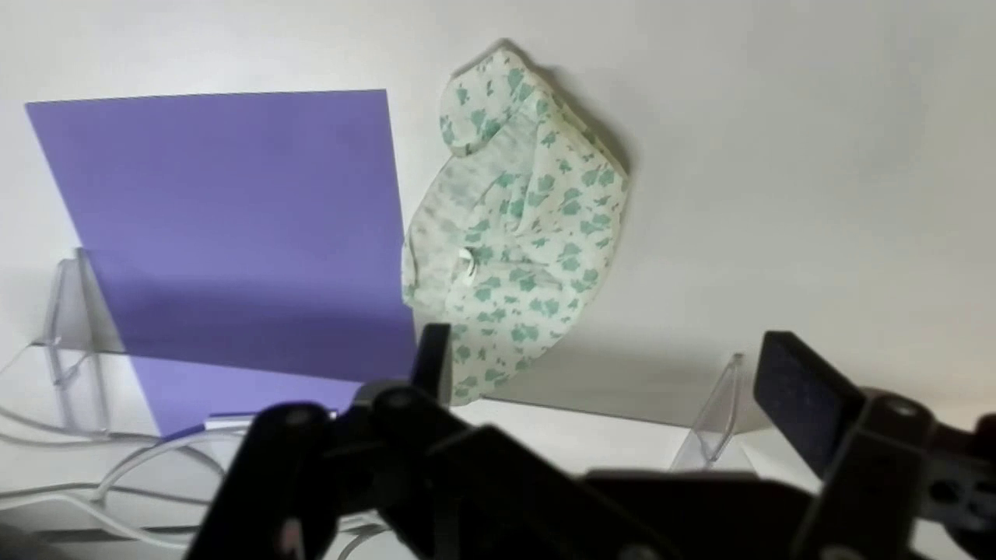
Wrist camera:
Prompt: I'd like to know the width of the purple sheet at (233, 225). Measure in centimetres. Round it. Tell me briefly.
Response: Width-wise, the purple sheet at (233, 225) comes in at 26 cm.

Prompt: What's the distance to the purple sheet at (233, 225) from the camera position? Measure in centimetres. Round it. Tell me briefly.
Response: The camera sees the purple sheet at (233, 225) at a depth of 47 cm.

